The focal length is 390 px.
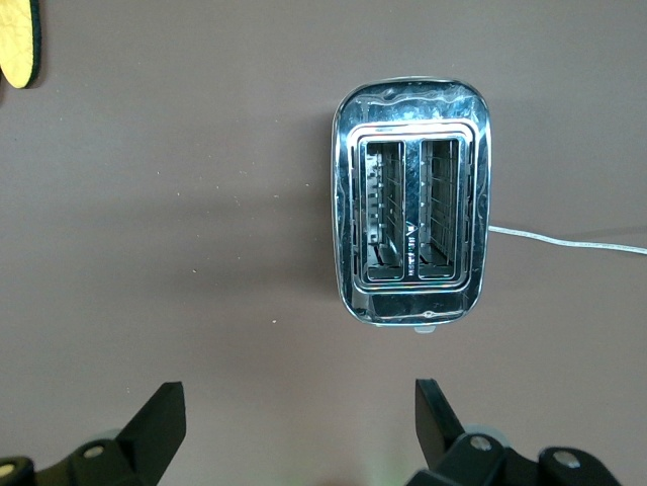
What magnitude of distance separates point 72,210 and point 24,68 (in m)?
0.20

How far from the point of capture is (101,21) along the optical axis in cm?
52.6

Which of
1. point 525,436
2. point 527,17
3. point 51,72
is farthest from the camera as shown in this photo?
point 525,436

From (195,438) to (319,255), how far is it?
1.286 ft

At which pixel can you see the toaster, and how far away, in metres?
(413, 217), 0.391 metres

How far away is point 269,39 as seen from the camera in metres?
0.53

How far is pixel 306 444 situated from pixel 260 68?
1.969ft

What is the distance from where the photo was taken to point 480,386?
2.062 feet

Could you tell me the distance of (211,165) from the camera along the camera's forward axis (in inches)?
22.18

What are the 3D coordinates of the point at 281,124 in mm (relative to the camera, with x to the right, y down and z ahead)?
(-62, -169, 548)

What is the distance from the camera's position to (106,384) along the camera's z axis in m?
0.65

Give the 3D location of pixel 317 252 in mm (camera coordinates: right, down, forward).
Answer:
(-12, 12, 587)

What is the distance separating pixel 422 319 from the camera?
41.2 cm

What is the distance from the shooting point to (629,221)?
56.1 cm

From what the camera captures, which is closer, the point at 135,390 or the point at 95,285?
the point at 95,285

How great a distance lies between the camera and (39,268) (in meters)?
0.60

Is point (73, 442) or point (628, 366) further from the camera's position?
point (73, 442)

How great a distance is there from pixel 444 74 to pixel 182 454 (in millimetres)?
739
